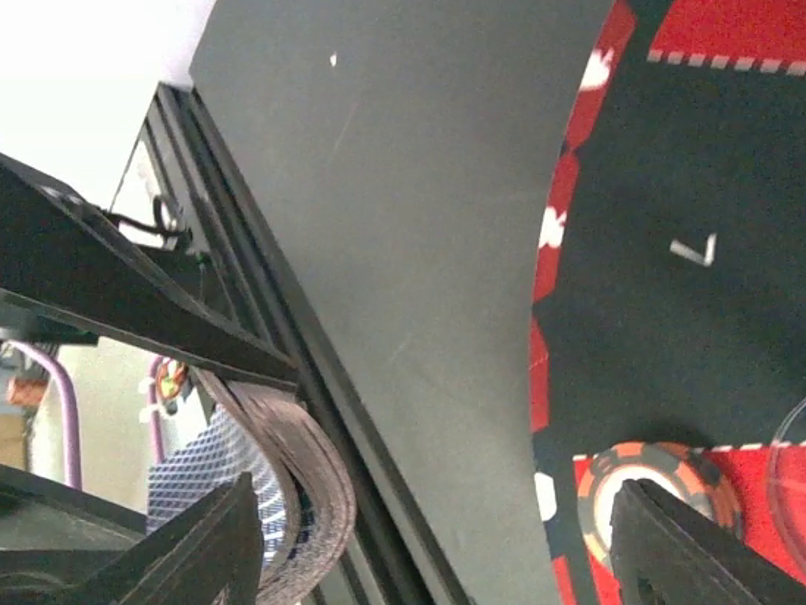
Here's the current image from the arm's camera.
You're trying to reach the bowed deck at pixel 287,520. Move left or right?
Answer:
It's left for the bowed deck at pixel 287,520.
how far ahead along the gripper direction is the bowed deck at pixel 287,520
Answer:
Estimated 7 millimeters.
